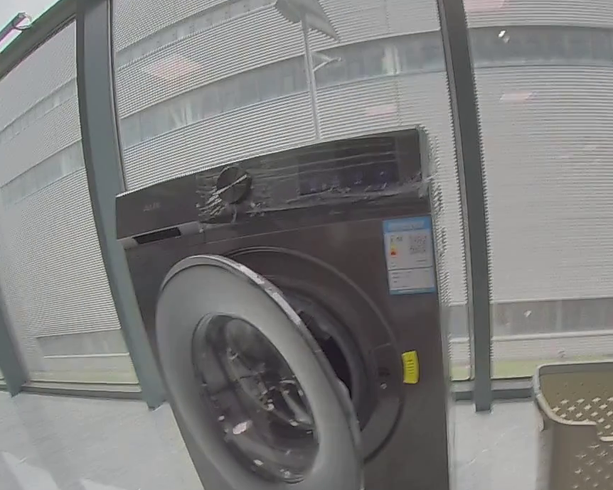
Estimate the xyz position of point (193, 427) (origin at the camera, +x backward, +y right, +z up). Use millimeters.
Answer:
(-673, -236, -350)

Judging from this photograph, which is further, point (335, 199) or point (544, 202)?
point (544, 202)

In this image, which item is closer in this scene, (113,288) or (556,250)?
(556,250)

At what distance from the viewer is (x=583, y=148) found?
97.6cm

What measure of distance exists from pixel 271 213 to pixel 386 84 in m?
0.87

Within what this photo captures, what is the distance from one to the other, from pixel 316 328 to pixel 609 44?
1262 mm

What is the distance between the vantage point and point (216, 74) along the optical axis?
1.43 meters

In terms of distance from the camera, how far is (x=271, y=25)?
1.33 metres

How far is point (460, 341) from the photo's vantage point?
45.81 inches

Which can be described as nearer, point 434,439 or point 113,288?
point 434,439

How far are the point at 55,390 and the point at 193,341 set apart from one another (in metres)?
2.04

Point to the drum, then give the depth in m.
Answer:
[340,345], 0.572 m

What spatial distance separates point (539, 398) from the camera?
0.56 meters

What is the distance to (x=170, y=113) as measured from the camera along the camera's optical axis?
1534mm

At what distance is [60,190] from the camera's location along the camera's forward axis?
1799 millimetres

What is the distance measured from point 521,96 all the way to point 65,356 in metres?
2.60

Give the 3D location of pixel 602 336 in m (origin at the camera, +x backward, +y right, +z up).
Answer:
(-1.018, 1.044, -0.282)

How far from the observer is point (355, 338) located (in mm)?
566
